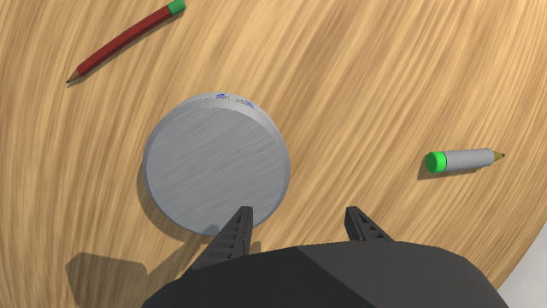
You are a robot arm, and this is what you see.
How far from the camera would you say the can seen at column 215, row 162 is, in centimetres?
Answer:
14.4 cm
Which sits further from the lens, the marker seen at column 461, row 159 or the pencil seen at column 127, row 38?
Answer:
The marker
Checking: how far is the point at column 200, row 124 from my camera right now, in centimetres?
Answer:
13.6 cm
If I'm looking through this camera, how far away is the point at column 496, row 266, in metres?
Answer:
0.287 m
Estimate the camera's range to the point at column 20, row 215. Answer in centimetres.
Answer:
17.3 cm
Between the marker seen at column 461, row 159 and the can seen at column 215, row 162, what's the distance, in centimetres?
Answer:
18.9 cm
